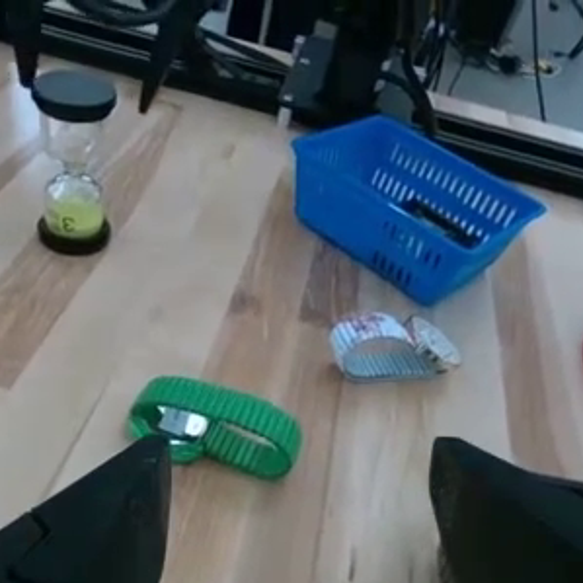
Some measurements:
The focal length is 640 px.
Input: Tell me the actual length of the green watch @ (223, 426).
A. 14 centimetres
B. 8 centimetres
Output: B
